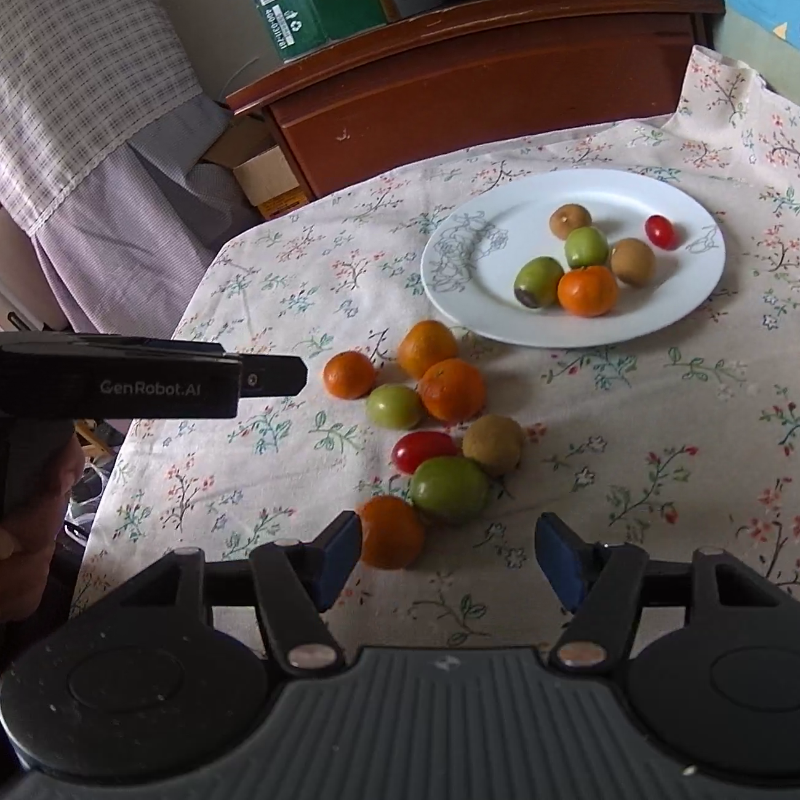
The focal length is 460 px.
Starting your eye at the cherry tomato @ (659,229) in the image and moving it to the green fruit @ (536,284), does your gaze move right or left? Left.
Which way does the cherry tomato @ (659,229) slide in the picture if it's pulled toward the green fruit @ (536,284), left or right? Left.
